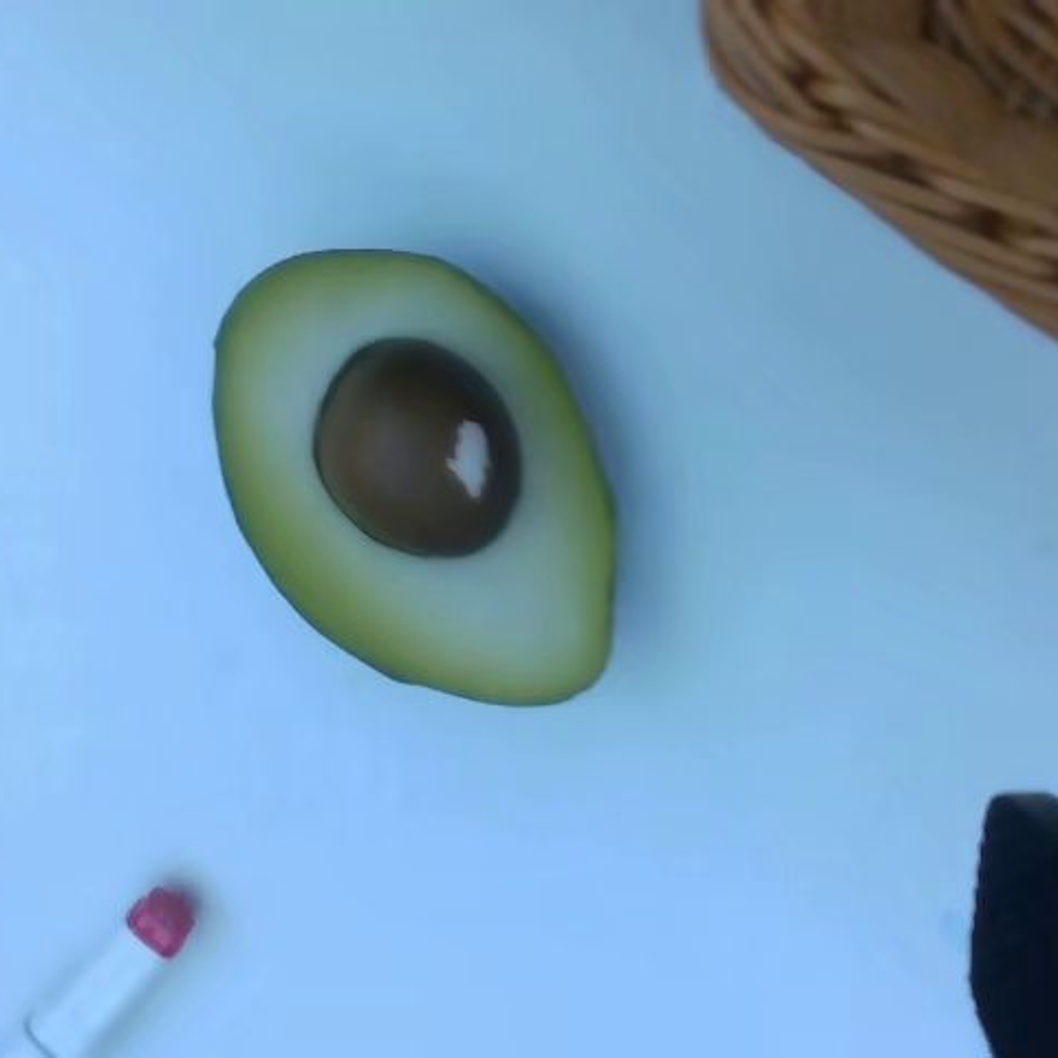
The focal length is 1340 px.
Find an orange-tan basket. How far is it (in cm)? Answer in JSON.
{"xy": [997, 181], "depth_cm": 20.7}
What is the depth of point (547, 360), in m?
0.256
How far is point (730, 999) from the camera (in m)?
0.294
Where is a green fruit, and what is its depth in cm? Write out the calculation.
Pixel: (419, 490)
Endpoints: (414, 256), (414, 682)
Span in the image = 682 - 256 = 426 px
Real span ≈ 8.1 cm
Distance = focal length × real span / span in the image = 1340 × 8.1 / 426 = 25.5 cm
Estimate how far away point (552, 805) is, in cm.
29.2
